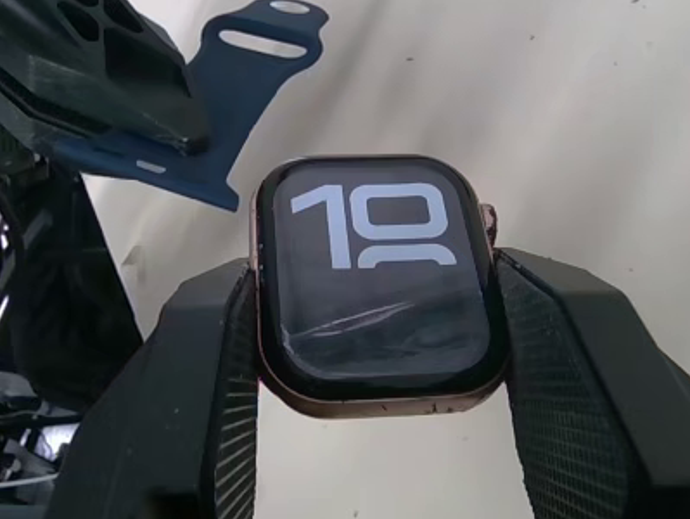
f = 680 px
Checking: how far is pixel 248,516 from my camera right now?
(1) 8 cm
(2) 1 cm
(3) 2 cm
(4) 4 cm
1
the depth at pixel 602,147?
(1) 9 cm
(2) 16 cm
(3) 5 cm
2
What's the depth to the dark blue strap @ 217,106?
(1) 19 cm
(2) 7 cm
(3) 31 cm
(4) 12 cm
4
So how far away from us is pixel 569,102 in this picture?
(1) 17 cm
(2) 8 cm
1
